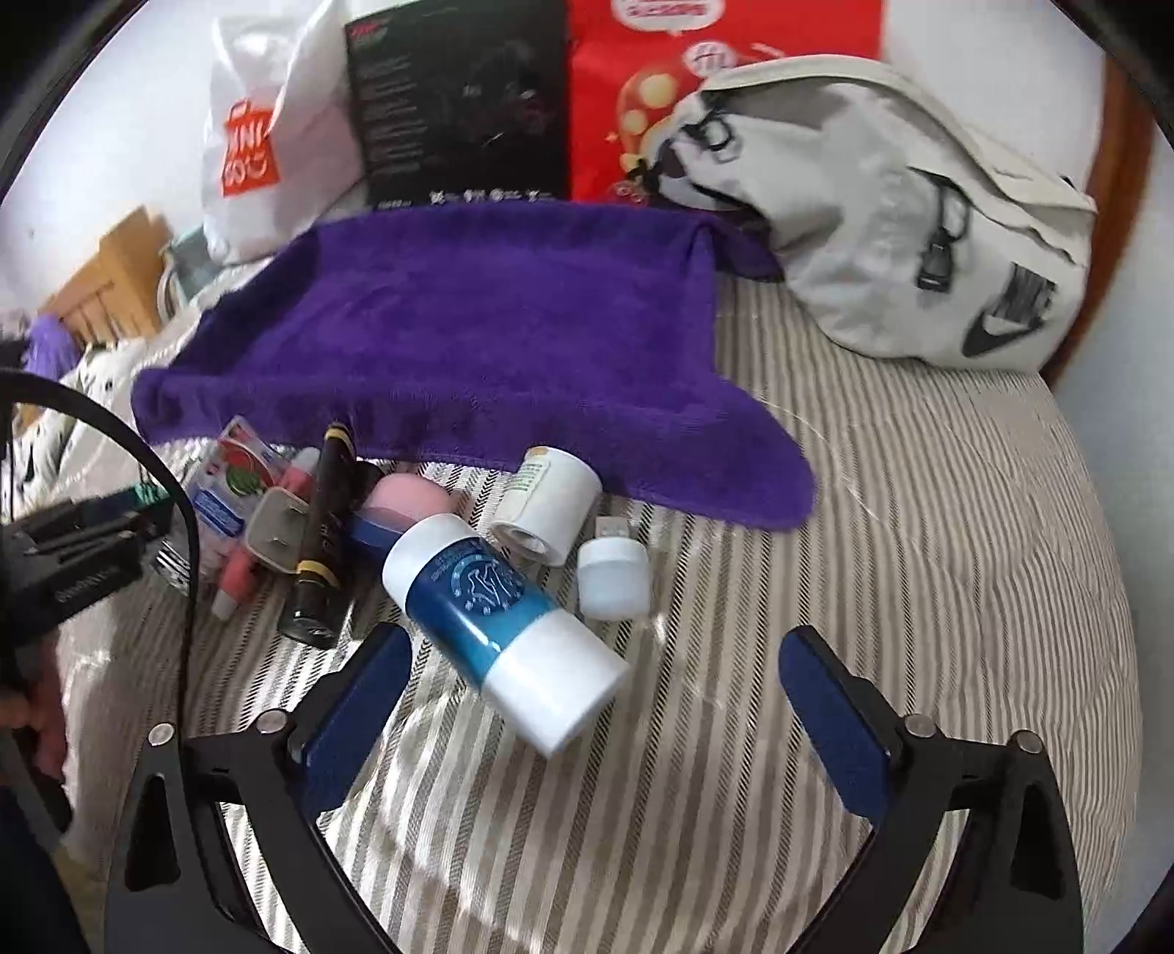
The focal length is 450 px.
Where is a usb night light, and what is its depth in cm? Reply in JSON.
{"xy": [613, 577], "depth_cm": 13.6}
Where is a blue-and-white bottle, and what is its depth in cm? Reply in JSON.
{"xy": [503, 624], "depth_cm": 11.1}
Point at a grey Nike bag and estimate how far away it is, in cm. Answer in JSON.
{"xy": [918, 221], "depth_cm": 15.5}
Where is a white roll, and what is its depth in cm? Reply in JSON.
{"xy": [547, 503], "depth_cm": 14.3}
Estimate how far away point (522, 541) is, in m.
0.15
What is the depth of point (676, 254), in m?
0.26
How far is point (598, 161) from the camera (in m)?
0.28
